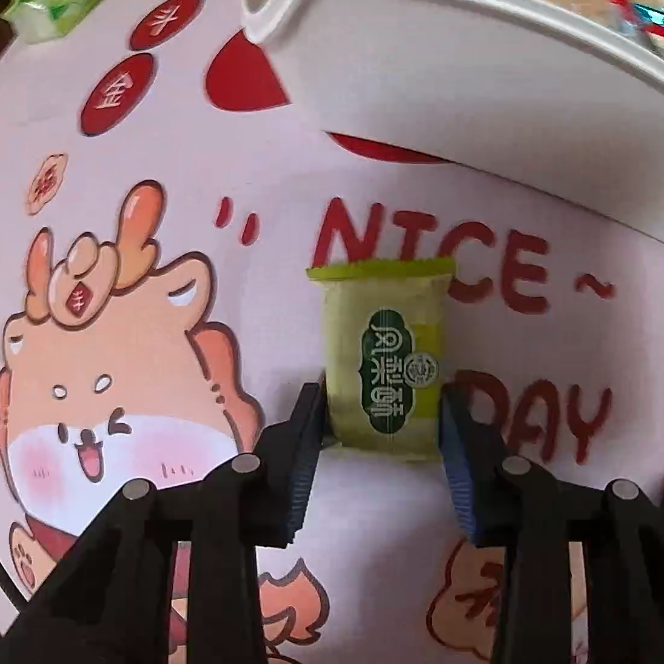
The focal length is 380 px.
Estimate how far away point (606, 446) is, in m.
0.11
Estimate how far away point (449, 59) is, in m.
0.08
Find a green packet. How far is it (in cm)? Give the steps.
Location: (382, 308)
Edges: (380, 259), (380, 452)
Apparent size = 452 - 259 = 193 px
Real size ≈ 5.7 cm
Distance = focal length * real size / apparent size = 380 * 5.7 / 193 = 11.2 cm
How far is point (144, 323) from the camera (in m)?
0.13
